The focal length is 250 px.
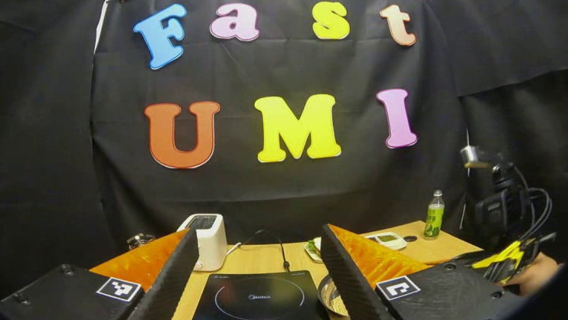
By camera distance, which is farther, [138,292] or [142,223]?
[142,223]

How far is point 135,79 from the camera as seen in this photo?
0.849 metres

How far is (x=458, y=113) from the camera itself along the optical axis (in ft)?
3.195

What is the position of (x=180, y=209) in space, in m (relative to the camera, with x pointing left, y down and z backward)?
(0.401, 0.234, -0.890)

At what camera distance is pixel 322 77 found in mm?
974

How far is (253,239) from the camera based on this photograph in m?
0.938

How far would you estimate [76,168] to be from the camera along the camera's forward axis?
2.272 ft

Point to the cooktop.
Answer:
(259,311)

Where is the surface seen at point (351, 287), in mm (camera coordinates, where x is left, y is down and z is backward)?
(-31, 67, -94)

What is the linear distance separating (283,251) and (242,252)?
5.51 inches

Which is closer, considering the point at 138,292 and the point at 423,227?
the point at 138,292

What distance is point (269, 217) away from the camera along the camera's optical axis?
3.110ft

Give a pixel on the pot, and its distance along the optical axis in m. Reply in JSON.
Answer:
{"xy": [329, 296], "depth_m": 0.461}

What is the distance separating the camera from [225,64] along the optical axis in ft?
2.996

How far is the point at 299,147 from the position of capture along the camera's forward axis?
970 mm

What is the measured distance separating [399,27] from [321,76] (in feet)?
1.837

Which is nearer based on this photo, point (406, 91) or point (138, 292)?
point (138, 292)

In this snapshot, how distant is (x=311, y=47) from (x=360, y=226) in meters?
0.908

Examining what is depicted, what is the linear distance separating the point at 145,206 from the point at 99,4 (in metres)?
1.160
